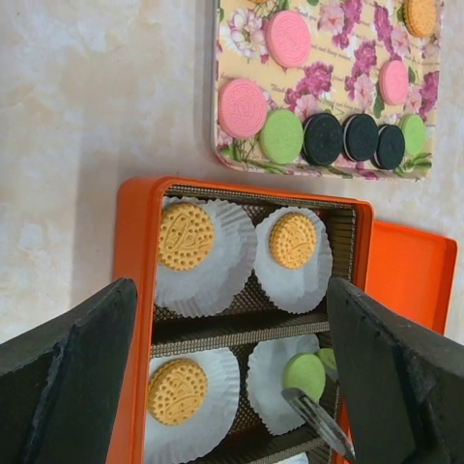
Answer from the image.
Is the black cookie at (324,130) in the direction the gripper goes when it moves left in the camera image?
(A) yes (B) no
(B) no
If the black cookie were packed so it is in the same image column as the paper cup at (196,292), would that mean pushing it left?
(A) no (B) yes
(B) yes
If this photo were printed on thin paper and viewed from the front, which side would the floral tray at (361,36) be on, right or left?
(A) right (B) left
(A) right
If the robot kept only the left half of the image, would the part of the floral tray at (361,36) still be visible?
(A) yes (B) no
(B) no
